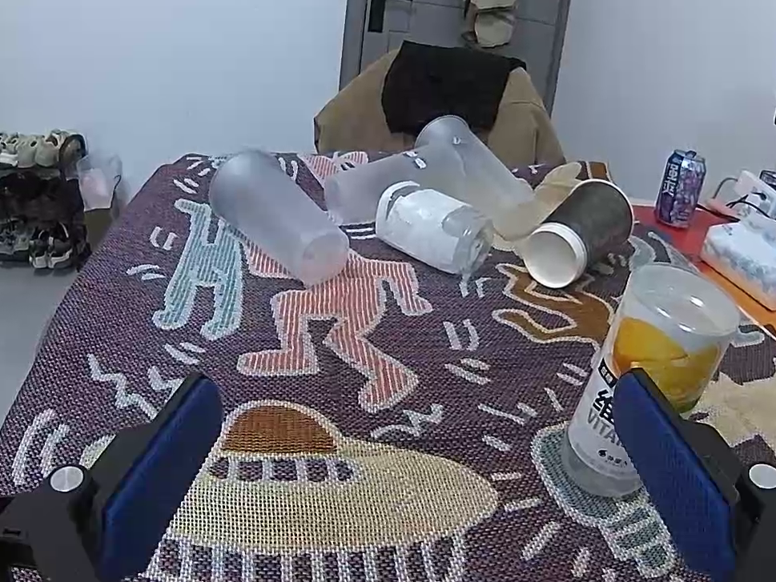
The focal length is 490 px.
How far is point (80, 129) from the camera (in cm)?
163.3
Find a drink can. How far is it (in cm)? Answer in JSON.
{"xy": [684, 170], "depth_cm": 66.5}
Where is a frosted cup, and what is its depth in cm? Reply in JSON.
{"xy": [252, 192], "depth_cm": 45.6}
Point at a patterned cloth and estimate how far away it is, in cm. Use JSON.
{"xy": [381, 560], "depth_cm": 20.8}
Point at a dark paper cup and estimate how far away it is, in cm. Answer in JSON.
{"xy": [590, 225], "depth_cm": 47.5}
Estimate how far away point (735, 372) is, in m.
0.371
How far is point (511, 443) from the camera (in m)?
0.294
